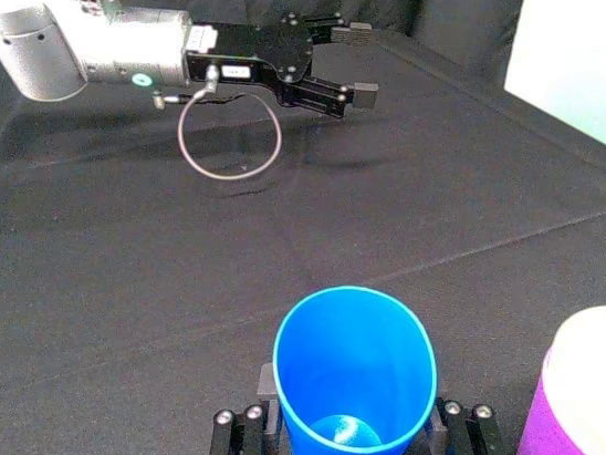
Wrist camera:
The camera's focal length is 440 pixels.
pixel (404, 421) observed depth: 171 millimeters
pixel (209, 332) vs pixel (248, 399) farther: pixel (209, 332)
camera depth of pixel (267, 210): 367 millimeters
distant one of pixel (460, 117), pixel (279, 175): pixel (460, 117)
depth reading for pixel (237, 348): 257 millimeters
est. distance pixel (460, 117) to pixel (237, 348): 379 millimeters
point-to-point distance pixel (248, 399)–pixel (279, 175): 228 millimeters
